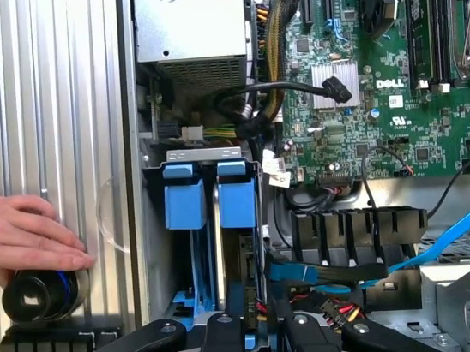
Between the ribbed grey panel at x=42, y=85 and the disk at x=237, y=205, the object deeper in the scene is the ribbed grey panel.
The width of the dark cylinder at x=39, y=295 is 4.8 cm.
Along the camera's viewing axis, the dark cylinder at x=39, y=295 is 31.8 cm out.
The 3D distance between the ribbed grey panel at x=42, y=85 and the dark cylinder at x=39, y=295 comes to 22.0 cm.
